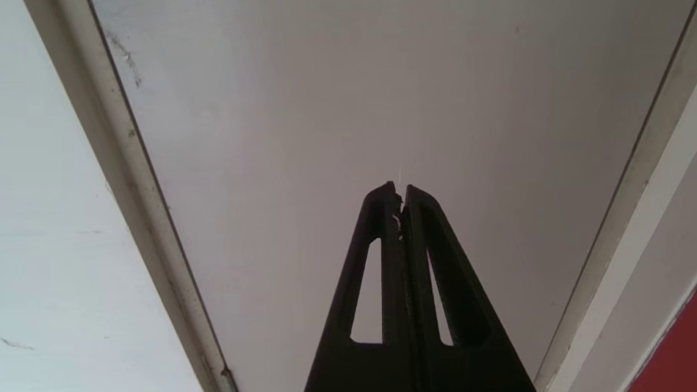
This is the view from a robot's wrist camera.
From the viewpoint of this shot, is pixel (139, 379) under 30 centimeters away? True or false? false
